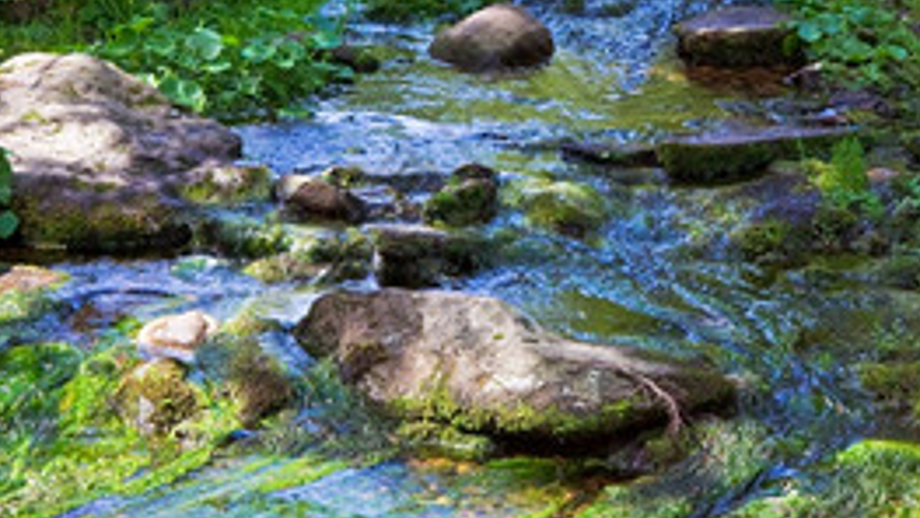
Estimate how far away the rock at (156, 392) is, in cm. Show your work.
Opposite edges: (114, 395), (197, 395)
True span ~ 24.1 cm
Apparent span = 197 - 114 = 83 px
Focal length ~ 1430 px
Depth = focal length * true span / apparent span = 1430 * 24.1 / 83 = 415.2 cm
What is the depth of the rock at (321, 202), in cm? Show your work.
Opposite edges: (277, 198), (364, 202)
True span ~ 33.9 cm
Apparent span = sqrt((364 - 277)**2 + (202 - 198)**2) = 87 px
Depth = focal length * true span / apparent span = 1430 * 33.9 / 87 = 557.2 cm
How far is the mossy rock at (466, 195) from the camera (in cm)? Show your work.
Opposite edges: (425, 202), (498, 202)
True span ~ 28.7 cm
Apparent span = 498 - 425 = 73 px
Depth = focal length * true span / apparent span = 1430 * 28.7 / 73 = 562.2 cm
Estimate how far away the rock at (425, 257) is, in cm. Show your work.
Opposite edges: (373, 257), (478, 257)
True span ~ 38.0 cm
Apparent span = 478 - 373 = 105 px
Depth = focal length * true span / apparent span = 1430 * 38.0 / 105 = 517.5 cm
